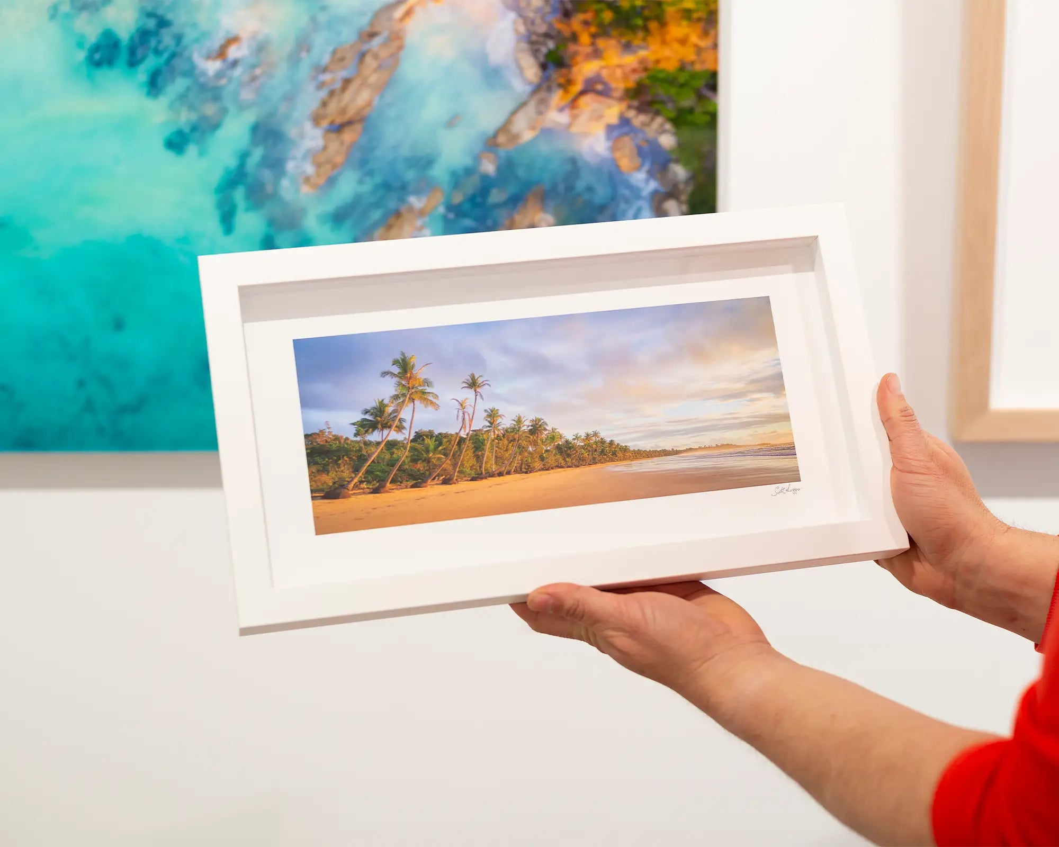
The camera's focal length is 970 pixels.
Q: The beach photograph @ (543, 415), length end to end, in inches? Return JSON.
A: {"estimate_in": 12.6}
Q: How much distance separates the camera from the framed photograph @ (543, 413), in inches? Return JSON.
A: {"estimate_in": 25.6}
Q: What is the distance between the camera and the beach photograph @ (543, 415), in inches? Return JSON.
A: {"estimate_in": 25.6}
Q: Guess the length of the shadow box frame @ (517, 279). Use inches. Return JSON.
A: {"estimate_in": 16.8}
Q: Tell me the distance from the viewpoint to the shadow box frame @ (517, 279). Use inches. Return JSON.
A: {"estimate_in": 25.3}
